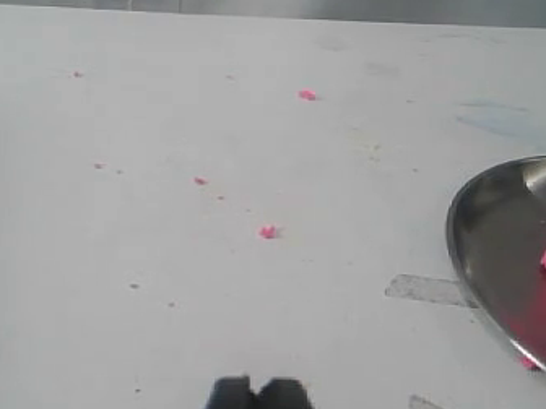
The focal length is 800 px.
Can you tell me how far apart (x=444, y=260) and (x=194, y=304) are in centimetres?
14.7

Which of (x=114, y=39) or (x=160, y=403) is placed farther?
(x=114, y=39)

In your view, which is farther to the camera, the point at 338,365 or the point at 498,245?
the point at 498,245

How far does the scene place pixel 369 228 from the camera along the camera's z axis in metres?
0.464

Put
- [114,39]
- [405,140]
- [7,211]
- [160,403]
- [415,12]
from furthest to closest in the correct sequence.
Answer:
[415,12] > [114,39] > [405,140] > [7,211] > [160,403]

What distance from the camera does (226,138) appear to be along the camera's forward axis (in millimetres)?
535

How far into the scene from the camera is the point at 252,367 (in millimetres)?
358

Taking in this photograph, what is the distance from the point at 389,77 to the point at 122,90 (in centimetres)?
22.4

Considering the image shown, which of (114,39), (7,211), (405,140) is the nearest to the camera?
(7,211)

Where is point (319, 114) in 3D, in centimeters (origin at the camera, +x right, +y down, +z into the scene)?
(3.4, -6.6, 58.8)

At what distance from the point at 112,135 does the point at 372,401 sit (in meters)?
0.259

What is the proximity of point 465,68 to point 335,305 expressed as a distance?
0.373 metres

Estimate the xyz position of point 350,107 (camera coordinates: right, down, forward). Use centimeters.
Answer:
(5.8, -7.2, 60.3)

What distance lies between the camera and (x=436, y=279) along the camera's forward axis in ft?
1.414

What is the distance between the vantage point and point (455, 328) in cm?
39.9

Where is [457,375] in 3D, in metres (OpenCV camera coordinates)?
(0.085, 0.080, 0.373)

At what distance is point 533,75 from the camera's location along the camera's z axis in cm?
71.0

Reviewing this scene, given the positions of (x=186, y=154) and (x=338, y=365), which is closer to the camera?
(x=338, y=365)

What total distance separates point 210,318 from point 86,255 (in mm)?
77

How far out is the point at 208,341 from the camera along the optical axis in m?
0.368

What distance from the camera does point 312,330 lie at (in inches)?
15.10

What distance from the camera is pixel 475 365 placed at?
0.380 m

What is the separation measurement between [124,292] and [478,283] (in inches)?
7.32
